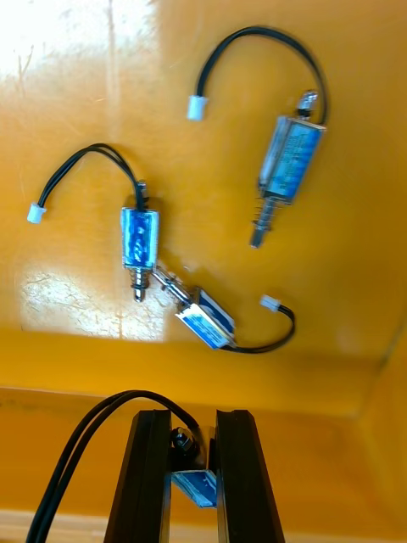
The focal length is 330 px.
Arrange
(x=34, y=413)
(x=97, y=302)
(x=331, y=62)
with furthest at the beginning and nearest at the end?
(x=34, y=413), (x=97, y=302), (x=331, y=62)

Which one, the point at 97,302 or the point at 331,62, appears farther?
the point at 97,302

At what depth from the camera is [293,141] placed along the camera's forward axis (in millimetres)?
117

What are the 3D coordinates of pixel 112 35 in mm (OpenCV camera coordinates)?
(-30, -81, 118)

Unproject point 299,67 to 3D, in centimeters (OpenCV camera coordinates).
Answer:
(3.8, -7.2, 12.1)

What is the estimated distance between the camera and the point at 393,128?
0.13 metres

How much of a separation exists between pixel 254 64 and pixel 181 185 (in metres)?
0.05

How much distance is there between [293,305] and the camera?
17.2 cm

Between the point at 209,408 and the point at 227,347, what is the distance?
0.05 meters

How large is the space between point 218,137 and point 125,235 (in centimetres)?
5.6

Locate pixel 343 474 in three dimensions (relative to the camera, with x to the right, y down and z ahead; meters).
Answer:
(0.084, 0.119, 0.186)

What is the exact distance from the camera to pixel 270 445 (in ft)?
0.65

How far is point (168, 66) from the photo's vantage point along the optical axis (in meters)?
0.12

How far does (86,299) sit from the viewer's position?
17.5 centimetres

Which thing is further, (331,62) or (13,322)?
(13,322)

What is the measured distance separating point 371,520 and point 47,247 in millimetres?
213

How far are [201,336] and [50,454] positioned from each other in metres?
0.11

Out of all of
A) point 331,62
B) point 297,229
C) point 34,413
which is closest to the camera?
point 331,62

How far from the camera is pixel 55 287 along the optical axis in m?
0.17

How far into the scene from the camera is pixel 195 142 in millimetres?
135

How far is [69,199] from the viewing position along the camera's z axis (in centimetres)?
14.8

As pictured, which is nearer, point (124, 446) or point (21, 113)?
point (21, 113)

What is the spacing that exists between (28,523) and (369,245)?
211 millimetres
